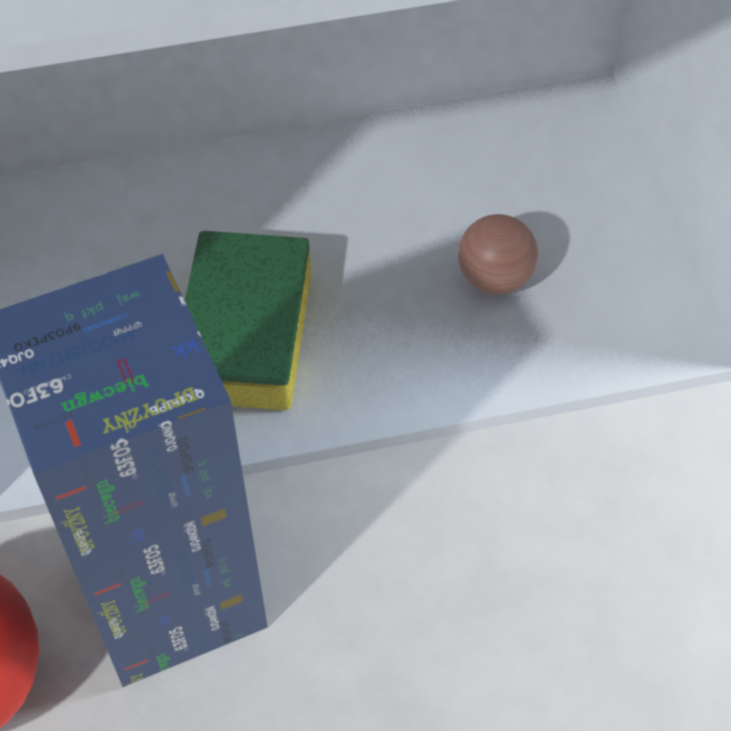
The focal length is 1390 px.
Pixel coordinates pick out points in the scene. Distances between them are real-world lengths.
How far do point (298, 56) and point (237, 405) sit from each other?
206 millimetres

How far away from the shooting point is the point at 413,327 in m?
0.742

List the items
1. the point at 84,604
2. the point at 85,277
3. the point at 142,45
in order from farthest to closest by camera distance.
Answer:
the point at 85,277 > the point at 84,604 > the point at 142,45

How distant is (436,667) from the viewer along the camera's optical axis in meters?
0.647

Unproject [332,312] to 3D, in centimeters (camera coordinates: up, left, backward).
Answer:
(2.9, 1.8, -74.8)

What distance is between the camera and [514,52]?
2.666 feet

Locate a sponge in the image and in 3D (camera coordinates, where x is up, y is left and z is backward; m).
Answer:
(251, 312), at (0.027, 0.058, -0.711)

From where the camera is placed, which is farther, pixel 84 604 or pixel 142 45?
pixel 84 604

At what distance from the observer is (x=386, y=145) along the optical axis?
2.673 feet

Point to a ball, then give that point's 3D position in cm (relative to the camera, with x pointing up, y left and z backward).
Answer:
(498, 254), at (5.8, -6.9, -72.1)

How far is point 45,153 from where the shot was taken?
0.797 meters

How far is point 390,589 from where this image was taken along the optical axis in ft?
2.197

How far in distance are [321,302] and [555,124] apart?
188 mm

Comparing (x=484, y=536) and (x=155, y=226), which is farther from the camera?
(x=155, y=226)

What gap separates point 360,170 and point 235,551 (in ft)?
0.973

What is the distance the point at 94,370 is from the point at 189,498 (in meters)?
0.067

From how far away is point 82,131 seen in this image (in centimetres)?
78.9

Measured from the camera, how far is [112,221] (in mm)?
784

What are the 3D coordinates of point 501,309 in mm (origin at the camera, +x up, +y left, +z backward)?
(30, -73, -748)
